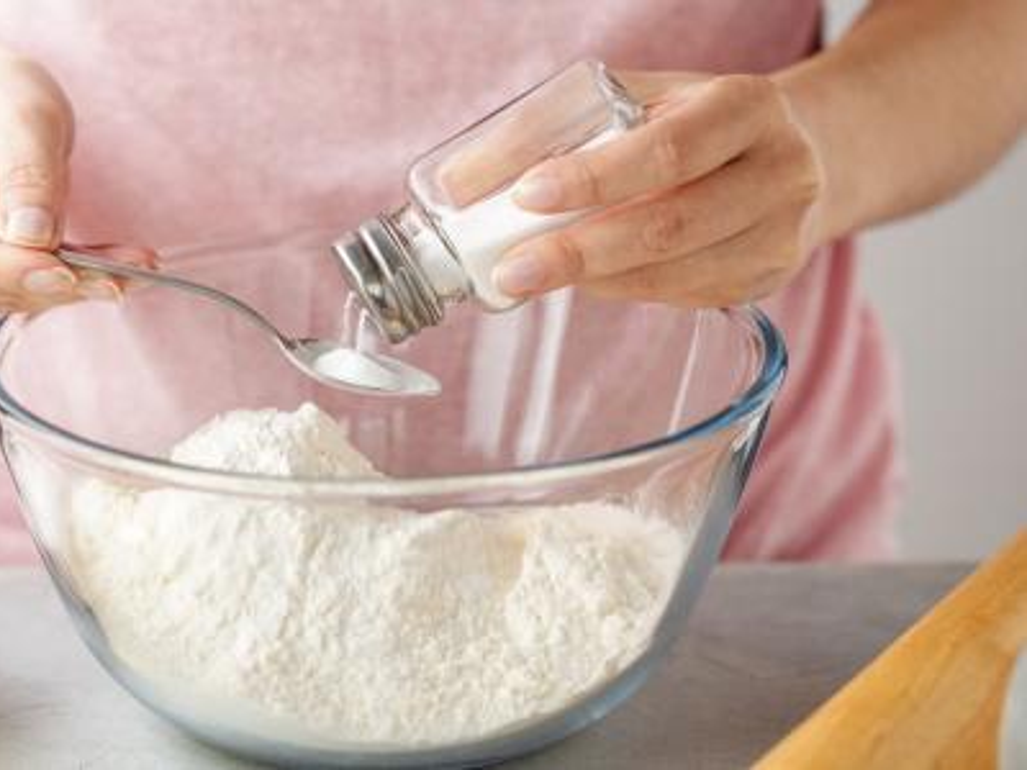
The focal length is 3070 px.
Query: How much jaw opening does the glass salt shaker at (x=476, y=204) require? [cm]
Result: roughly 4.8 cm
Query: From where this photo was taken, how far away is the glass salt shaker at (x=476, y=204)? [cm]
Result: roughly 85.0 cm
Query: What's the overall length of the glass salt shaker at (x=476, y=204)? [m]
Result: roughly 0.094 m
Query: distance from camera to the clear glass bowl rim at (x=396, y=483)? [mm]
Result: roughly 769 mm
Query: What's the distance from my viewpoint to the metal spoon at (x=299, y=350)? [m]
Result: roughly 0.918 m
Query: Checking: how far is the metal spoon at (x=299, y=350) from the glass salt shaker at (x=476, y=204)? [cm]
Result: roughly 9.4 cm
